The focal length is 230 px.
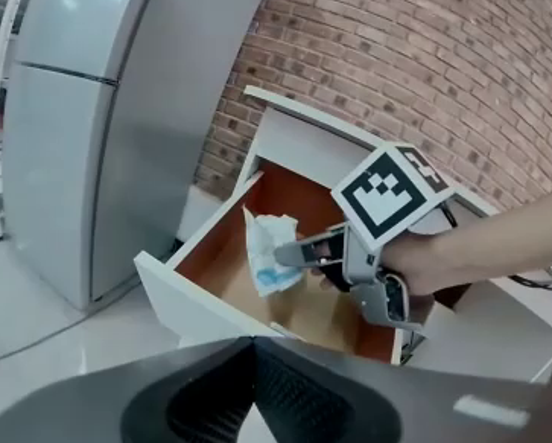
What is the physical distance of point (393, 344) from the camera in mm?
249

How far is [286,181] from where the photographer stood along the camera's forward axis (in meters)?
0.416

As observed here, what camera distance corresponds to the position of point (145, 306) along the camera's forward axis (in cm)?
69.5

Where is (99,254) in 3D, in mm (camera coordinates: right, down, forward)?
(-495, 95, 535)

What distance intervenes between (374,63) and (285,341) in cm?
95.6

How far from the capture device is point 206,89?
68.1cm

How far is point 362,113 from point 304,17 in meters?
0.437

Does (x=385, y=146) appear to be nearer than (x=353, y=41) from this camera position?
Yes

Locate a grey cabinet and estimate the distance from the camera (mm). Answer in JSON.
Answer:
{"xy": [122, 67], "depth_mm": 349}

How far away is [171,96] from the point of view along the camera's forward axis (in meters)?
0.542

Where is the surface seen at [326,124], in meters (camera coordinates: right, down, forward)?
(0.065, -0.123, 0.277)

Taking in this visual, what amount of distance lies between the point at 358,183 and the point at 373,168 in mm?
17

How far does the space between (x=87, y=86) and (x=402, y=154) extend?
526 millimetres

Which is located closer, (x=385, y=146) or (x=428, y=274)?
(x=385, y=146)

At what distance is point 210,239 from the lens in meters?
0.312

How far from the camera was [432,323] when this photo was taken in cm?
75.7

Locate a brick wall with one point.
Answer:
(441, 40)

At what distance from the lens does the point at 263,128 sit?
0.350 metres

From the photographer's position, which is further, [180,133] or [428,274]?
[180,133]
